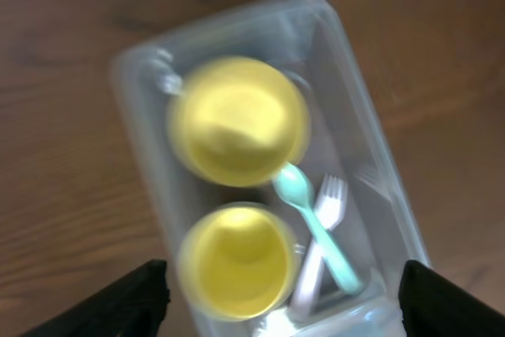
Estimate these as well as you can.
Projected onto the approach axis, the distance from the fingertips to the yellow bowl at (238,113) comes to 23.5 centimeters.
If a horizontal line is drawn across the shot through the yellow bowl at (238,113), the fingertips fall below it.
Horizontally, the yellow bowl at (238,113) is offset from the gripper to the left.
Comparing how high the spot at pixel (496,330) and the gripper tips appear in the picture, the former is lower.
